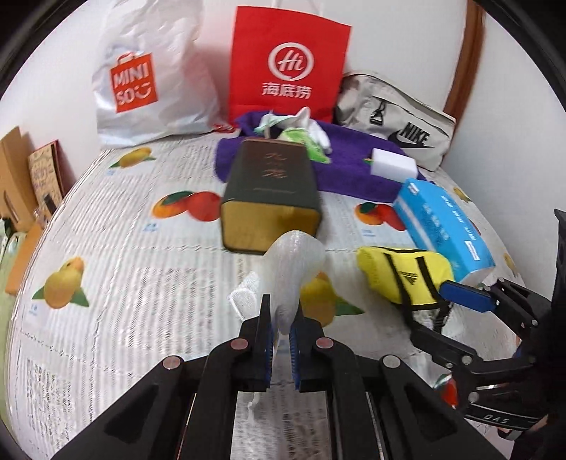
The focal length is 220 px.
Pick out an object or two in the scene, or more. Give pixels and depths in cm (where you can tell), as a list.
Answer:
- dark box (272, 191): 16.4 cm
- bed (117, 276): 15.9 cm
- white foam sleeve (292, 269)

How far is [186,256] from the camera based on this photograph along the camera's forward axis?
0.19 meters

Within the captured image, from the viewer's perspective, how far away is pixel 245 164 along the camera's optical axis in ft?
0.61

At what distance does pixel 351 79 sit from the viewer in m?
0.37

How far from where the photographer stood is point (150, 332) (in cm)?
13.6

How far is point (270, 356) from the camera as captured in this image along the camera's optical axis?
77 mm

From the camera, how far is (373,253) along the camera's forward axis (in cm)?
18.7

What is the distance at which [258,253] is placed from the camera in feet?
0.66

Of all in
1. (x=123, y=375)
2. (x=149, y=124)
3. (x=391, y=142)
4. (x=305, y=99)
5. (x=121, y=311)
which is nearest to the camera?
(x=123, y=375)

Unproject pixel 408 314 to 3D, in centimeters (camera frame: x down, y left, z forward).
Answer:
(6.2, -11.7, 16.5)

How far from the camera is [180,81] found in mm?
242

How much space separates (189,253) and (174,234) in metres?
0.03

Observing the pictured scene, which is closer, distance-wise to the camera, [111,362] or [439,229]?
[111,362]

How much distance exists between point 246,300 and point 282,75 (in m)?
0.41

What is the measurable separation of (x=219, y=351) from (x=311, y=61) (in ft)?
1.54

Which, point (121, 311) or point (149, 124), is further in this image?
point (149, 124)

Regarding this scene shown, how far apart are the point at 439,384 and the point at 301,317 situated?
0.17 metres

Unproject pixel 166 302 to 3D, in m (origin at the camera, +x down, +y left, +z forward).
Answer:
(0.046, 0.092, 0.156)
